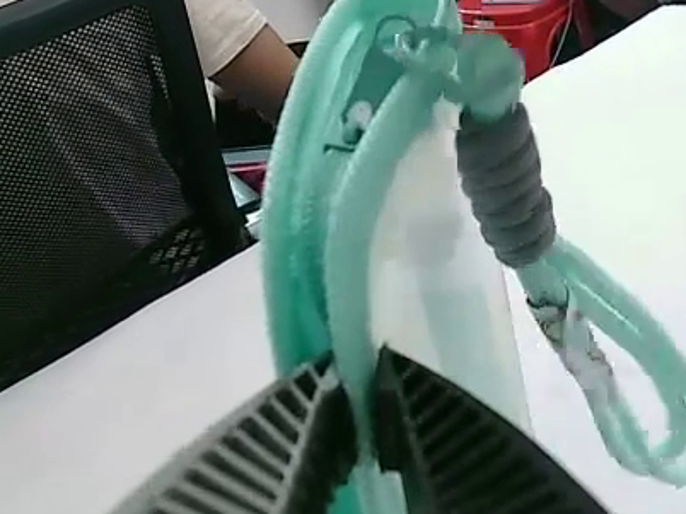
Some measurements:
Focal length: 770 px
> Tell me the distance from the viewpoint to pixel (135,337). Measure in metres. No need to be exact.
0.45 metres
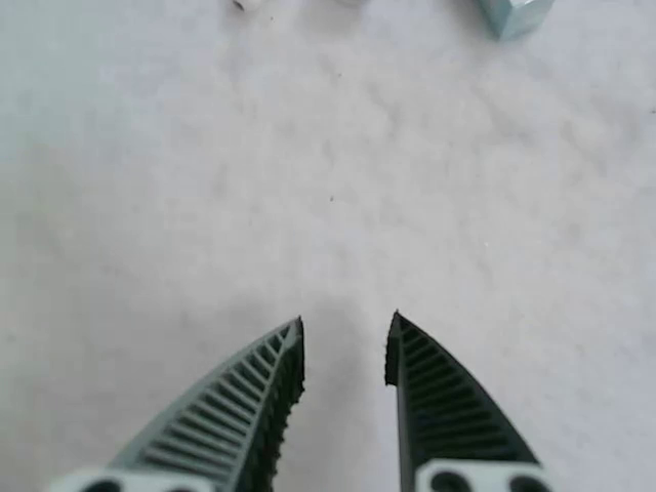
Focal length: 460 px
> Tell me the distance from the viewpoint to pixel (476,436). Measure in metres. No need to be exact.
0.09 metres
